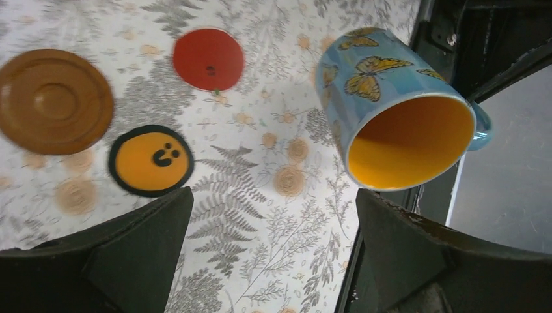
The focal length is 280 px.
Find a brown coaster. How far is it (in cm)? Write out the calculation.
Pixel: (53, 101)
Endpoints: (56, 49), (56, 154)
Apparent span = 154 − 49 = 105 px
Physical span ≈ 10.9 cm
Distance = focal length × physical span ÷ apparent span = 280 × 10.9 ÷ 105 = 29.1 cm
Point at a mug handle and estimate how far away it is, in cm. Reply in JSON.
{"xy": [483, 125], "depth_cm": 21.2}
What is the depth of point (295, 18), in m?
0.37
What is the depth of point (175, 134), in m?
0.32
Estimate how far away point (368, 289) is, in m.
0.38
